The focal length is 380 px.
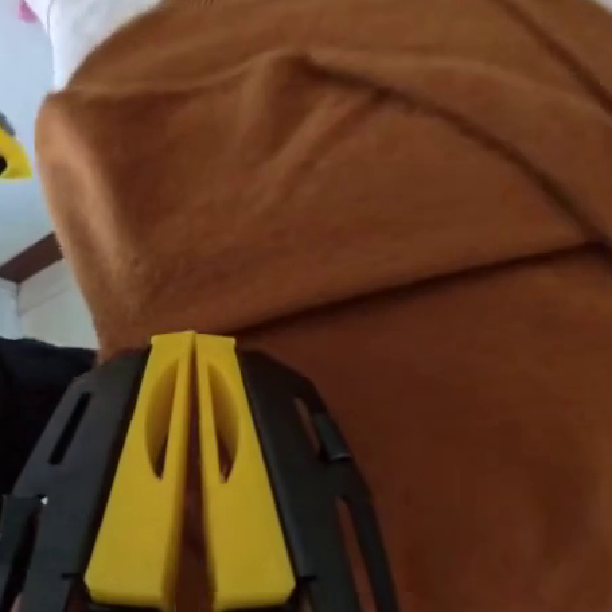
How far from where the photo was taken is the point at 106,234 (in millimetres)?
198

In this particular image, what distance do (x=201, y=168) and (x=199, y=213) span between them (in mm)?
32

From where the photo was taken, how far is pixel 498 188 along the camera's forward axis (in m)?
0.20

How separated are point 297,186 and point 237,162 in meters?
0.04

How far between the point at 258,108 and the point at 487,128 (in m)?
0.13

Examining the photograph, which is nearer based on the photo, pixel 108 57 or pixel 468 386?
pixel 468 386

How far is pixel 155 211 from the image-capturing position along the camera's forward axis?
0.20 m

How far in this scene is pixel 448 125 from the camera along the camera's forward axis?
0.686 ft

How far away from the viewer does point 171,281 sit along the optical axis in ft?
0.62

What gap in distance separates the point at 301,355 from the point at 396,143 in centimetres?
12.8

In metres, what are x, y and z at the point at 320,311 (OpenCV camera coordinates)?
(0.008, 0.003, 0.193)

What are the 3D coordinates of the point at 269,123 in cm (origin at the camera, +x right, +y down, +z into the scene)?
(-1.6, -10.7, 21.3)

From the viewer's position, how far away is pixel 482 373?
178mm

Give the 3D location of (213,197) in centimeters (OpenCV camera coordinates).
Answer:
(-4.8, -6.0, 20.0)

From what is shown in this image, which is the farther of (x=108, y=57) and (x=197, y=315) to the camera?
(x=108, y=57)

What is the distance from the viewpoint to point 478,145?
205 millimetres

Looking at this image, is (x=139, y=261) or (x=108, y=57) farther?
(x=108, y=57)

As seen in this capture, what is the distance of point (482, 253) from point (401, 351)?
2.62 inches

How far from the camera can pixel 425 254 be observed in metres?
0.19

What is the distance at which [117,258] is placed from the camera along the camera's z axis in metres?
0.19

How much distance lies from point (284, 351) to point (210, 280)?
5.2cm
